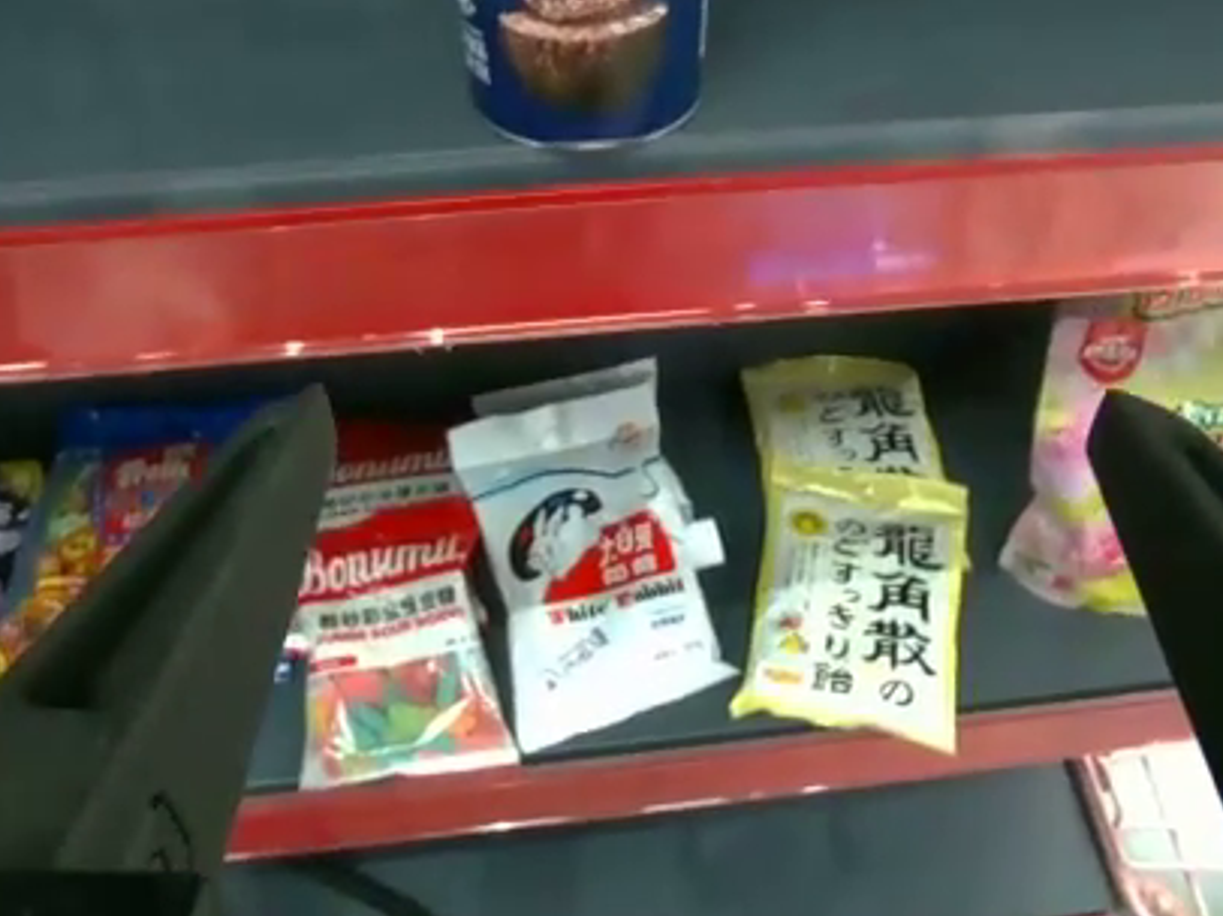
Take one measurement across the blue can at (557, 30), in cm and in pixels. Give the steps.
Physical size ≈ 6.1 cm
Opposite edges: (465, 30), (706, 30)
Size in the image = 706 - 465 = 241 px
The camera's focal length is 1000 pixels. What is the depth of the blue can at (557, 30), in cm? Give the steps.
Distance = focal length · physical size / size in the image = 1000 · 6.1 / 241 = 25.3 cm
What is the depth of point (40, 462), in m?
0.721
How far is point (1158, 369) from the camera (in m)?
0.553
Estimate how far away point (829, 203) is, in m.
0.265
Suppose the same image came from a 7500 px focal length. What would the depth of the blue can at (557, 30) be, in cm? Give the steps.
Distance = focal length · physical size / size in the image = 7500 · 6.1 / 241 = 189.8 cm
